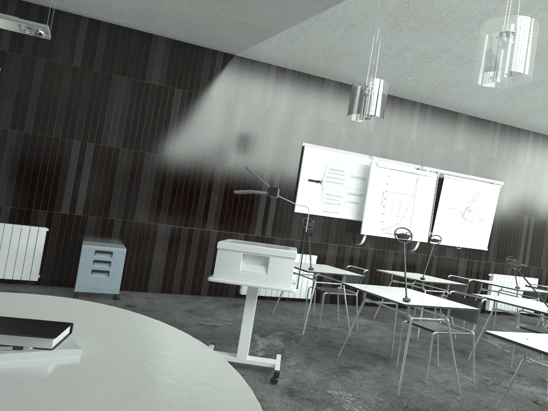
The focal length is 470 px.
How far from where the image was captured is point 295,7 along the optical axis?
12.8ft

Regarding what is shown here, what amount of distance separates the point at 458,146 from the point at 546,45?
2054mm

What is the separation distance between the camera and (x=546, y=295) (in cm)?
642

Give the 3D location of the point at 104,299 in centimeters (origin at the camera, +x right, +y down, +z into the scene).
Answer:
(-189, 105, 528)

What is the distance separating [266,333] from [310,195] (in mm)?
2554

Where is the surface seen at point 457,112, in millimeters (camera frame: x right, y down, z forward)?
(3009, -1520, 7769)

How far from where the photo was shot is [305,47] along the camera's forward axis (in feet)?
20.5

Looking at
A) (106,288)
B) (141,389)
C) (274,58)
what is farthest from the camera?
(274,58)

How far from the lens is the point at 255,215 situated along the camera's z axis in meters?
6.52

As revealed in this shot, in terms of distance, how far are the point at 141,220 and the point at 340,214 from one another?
2.82 m

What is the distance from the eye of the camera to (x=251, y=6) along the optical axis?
409 centimetres

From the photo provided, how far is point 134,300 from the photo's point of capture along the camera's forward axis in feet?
17.9

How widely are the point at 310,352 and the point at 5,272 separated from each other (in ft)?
12.0

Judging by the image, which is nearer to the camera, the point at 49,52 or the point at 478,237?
the point at 49,52

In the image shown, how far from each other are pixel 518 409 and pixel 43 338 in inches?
137

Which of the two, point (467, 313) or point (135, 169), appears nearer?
point (467, 313)

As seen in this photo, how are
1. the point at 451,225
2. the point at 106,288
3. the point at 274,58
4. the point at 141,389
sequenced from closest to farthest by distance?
the point at 141,389, the point at 106,288, the point at 274,58, the point at 451,225

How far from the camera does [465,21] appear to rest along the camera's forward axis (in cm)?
569

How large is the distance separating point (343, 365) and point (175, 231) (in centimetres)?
302

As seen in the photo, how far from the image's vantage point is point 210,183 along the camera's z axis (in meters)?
6.28

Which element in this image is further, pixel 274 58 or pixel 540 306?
pixel 274 58

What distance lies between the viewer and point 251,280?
10.8 ft

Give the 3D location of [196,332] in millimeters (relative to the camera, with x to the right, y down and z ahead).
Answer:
(-721, 1179, 4422)
